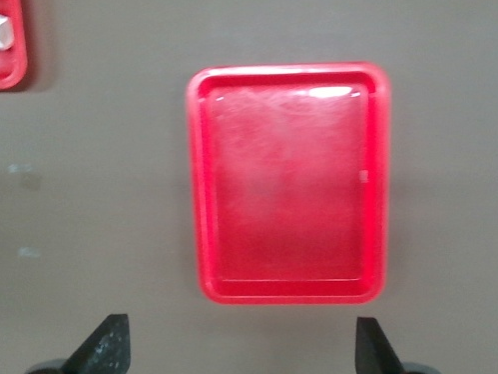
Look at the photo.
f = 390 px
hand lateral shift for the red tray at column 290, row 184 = 4cm right
